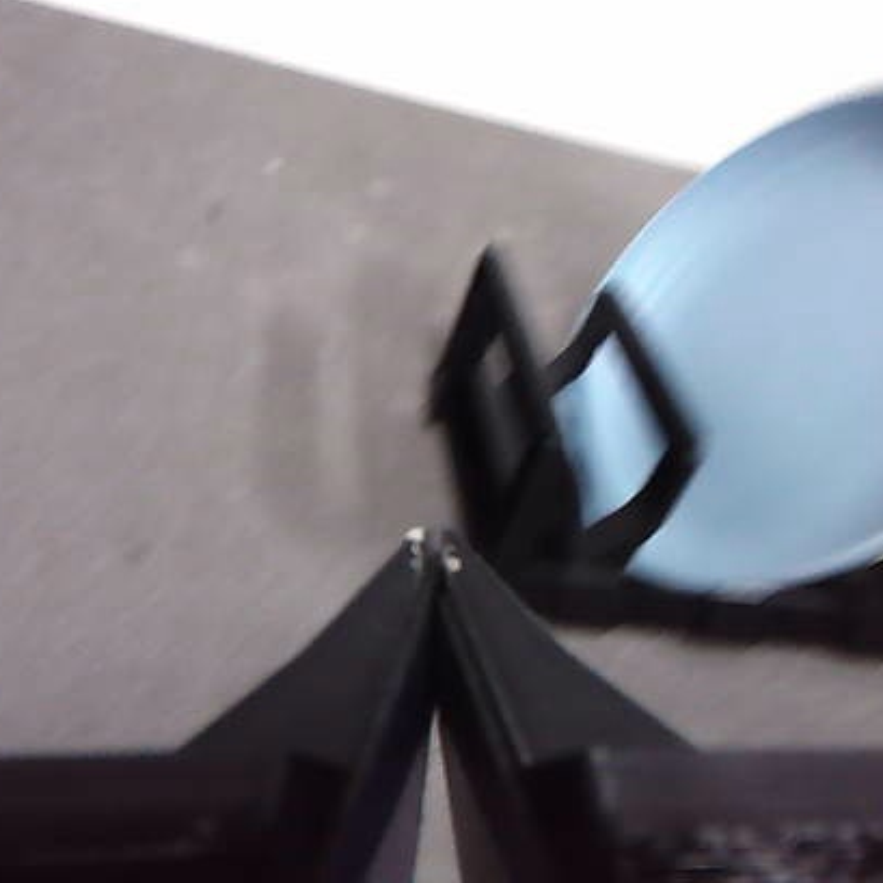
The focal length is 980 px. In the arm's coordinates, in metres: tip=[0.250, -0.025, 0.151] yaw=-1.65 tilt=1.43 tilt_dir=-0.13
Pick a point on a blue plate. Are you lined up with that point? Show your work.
Blue plate: at (849, 344)
Going straight down, the gripper lands: below the image
Offset right in the image ≈ 0.166 m
Offset up in the image ≈ 0.208 m
Image right, in the arm's axes = (cos(yaw), sin(yaw)) = (cos(-1.65), sin(-1.65)) = (-0.079, -0.997)
Image up, in the arm's axes = (-sin(yaw), cos(yaw)) = (0.997, -0.079)
Move = offset right · image right + offset up · image up = 0.166 · (-0.079, -0.997) + 0.208 · (0.997, -0.079) = (0.194, -0.182) m
Target = tip + move = (0.250, -0.025) + (0.194, -0.182) = (0.444, -0.207) m
Length of the move = √(0.194² + (-0.182)²) = 0.266 m
Lined up (within 0.02 m)? 0.266 ≥ 0.02, so no
